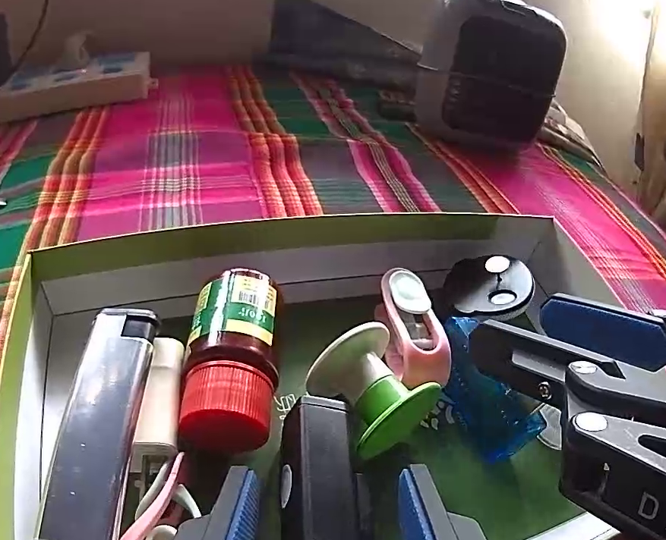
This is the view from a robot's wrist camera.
* **the plaid worktop near [188, 162] depth from viewpoint:** 10.9 in
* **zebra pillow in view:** no
* **nearest to cam (the point at [594, 128]|the point at [374, 472]):** the point at [374, 472]
* **estimated depth of the point at [636, 348]:** 5.5 in
